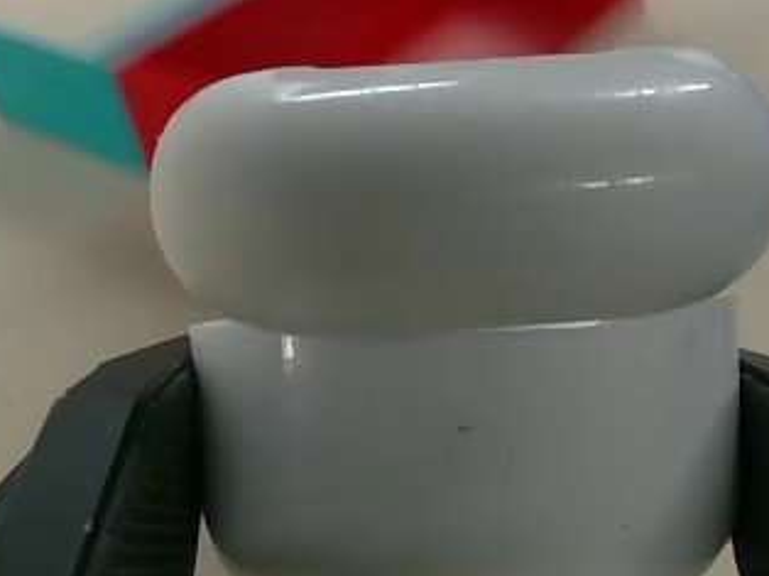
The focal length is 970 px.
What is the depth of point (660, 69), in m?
0.080
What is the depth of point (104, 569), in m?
0.064
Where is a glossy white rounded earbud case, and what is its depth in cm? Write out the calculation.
Location: (466, 381)
Edges: (193, 355), (733, 324)
Apparent span = √((733 − 193)² + (355 − 324)²) = 541 px
True span ≈ 5.0 cm
Distance = focal length × true span / apparent span = 970 × 5.0 / 541 = 9.0 cm
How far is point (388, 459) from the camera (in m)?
0.085
